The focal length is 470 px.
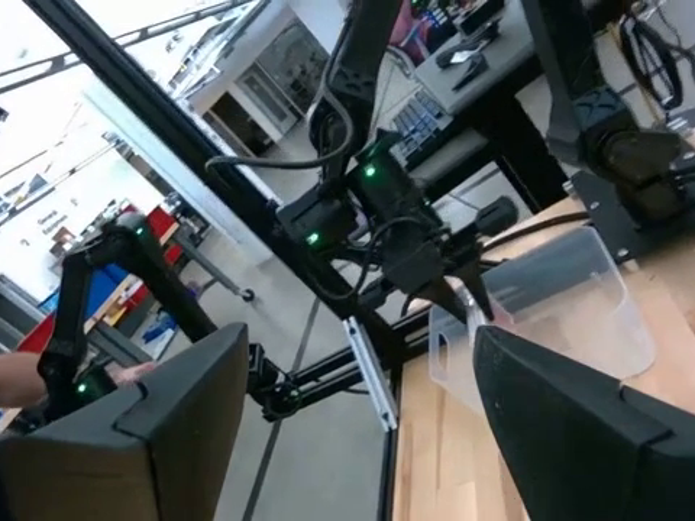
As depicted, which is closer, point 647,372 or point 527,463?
point 527,463

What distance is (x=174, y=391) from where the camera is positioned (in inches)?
2.73

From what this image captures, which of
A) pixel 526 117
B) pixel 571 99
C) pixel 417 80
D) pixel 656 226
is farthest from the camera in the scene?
pixel 417 80

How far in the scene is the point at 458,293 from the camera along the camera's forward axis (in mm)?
497

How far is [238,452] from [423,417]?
2.198 meters

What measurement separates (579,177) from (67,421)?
0.724 meters

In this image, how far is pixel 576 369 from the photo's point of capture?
0.083 m

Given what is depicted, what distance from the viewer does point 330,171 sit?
44.1cm

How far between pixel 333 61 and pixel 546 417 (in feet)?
1.334

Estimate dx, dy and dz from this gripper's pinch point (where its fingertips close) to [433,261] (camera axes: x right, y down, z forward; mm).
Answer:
(73, -18, 321)

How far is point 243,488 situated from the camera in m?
2.200

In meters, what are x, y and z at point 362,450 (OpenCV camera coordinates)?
(0.058, 0.754, 1.862)

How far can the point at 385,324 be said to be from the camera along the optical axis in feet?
2.168

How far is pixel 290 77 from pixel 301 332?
3.092m

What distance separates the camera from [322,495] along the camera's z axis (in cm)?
182.4

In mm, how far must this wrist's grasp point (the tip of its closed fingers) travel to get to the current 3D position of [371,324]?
547

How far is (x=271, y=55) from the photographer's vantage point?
4.850m

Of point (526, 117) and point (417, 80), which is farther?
point (417, 80)

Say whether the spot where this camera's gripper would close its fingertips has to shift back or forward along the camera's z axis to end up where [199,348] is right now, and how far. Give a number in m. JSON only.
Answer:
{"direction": "back", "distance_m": 0.022}

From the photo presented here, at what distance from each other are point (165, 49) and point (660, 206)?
15.742 feet

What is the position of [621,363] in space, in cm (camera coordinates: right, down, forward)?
(25.4, 9.6, 44.9)

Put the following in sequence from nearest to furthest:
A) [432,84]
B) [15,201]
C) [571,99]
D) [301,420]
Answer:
[571,99]
[432,84]
[301,420]
[15,201]

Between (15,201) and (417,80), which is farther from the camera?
(15,201)

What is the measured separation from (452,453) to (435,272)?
0.208 metres

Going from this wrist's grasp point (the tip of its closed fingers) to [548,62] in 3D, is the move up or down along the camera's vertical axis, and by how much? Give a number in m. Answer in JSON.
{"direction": "up", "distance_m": 0.211}

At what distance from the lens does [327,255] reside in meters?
0.496

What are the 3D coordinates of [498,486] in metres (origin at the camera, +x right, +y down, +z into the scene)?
(0.140, 0.210, 0.442)
